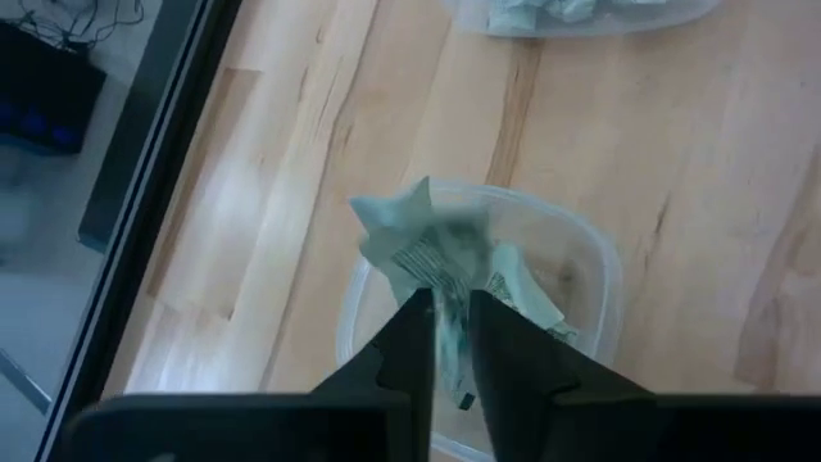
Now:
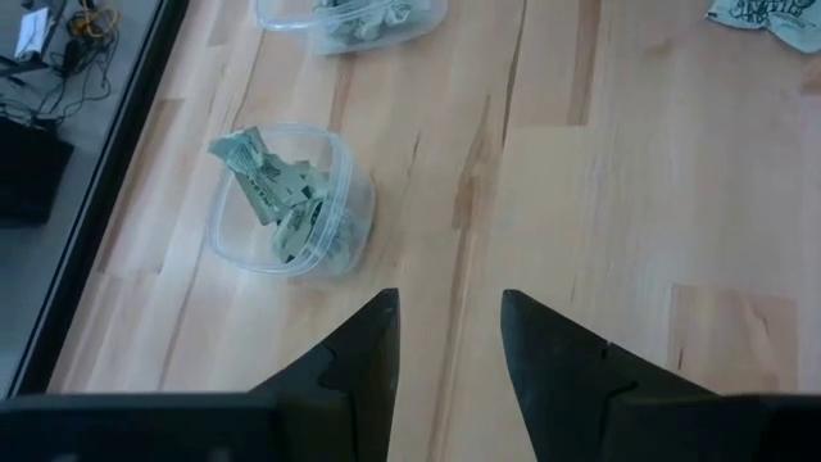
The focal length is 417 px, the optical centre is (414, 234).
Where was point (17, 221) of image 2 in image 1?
[51, 149]
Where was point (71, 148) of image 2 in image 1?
[103, 75]
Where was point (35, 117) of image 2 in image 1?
[66, 39]
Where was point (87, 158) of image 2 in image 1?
[119, 88]
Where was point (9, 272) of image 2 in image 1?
[45, 200]
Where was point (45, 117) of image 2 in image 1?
[77, 39]
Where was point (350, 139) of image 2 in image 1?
[535, 181]
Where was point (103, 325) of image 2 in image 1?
[155, 370]
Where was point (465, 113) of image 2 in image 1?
[762, 177]
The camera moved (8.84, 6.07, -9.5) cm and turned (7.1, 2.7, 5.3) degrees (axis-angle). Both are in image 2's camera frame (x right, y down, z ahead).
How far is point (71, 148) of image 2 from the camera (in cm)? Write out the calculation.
Match in image 1: (103, 75)
Lens distortion: small
Corrected for the turn = (103, 75) rotated by (-7.1, -2.7, -5.3) degrees = (72, 157)
Parallax in y = 157 - 148 = 9 px, too small to triangulate
Depth by eye: about 213.6 cm
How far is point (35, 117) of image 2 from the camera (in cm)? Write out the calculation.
Match in image 1: (66, 39)
Lens distortion: small
Corrected for the turn = (66, 39) rotated by (-7.1, -2.7, -5.3) degrees = (34, 125)
Parallax in y = 125 - 117 = 8 px, too small to triangulate
Depth by eye: about 228.4 cm
